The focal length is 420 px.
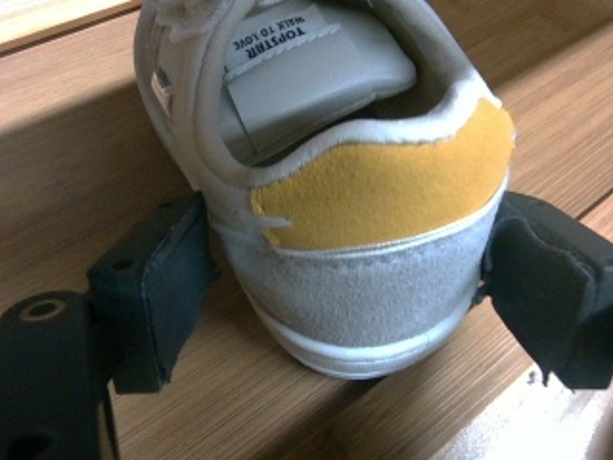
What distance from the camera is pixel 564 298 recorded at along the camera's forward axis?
0.244ft

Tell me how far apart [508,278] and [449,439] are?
0.150ft

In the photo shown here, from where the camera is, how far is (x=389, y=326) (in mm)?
87

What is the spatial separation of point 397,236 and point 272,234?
0.087 ft

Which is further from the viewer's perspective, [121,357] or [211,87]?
[211,87]

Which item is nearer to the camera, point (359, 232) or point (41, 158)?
point (359, 232)

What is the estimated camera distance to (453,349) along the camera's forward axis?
11.6cm

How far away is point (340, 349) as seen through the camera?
0.090 meters

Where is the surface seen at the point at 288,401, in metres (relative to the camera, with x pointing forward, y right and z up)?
(0.113, -0.005, -0.047)

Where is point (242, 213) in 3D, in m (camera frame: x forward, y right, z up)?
(0.079, -0.012, 0.003)

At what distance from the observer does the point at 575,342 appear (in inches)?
2.87

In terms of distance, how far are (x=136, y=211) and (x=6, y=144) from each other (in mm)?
69

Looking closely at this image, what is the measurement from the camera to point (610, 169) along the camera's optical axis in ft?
0.457

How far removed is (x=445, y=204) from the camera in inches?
3.34

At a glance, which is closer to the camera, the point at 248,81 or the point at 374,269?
the point at 374,269

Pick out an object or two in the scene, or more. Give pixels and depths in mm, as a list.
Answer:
- grey-and-white sneaker (364, 192): 71 mm

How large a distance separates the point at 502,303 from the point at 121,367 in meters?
0.080

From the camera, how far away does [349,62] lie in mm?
103
